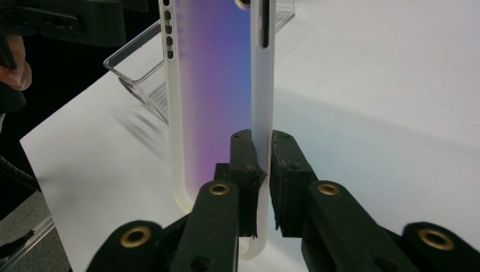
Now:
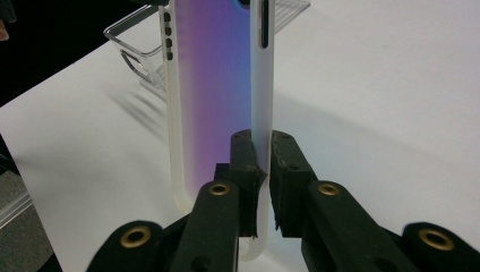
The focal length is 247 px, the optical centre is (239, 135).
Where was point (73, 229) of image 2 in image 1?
[83, 239]
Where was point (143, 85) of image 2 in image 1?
[143, 106]
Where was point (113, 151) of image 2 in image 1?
[117, 168]
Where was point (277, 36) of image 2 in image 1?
hidden
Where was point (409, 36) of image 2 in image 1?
[386, 40]
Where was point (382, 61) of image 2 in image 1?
[358, 67]
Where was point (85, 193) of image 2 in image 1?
[94, 207]
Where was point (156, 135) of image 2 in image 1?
[154, 151]
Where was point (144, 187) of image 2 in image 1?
[142, 200]
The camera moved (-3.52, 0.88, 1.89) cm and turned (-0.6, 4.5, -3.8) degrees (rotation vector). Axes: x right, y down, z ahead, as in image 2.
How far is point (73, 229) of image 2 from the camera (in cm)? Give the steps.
In image 1: (83, 239)
Lens distortion: small
Corrected for the turn = (83, 239) rotated by (0.6, -4.5, 3.8) degrees = (48, 230)
Parallax in x = 48 - 73 = -25 px
Pixels from centre = 48 - 239 = -191 px
Depth = (focal length * move right - pixels from centre * move ahead) / parallax = (247 * (-3.52) - (-191) * 1.89) / (-25) = (-869.44 - (-360.99)) / (-25) = -508.45 / (-25) = 20.3 cm
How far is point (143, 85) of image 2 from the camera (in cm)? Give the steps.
In image 1: (143, 106)
Lens distortion: small
Corrected for the turn = (143, 106) rotated by (0.6, -4.5, 3.8) degrees = (122, 95)
Parallax in x = 122 - 143 = -21 px
Pixels from centre = 122 - 239 = -117 px
Depth = (focal length * move right - pixels from centre * move ahead) / parallax = (247 * (-3.52) - (-117) * 1.89) / (-21) = (-869.44 - (-221.13)) / (-21) = -648.31 / (-21) = 30.9 cm
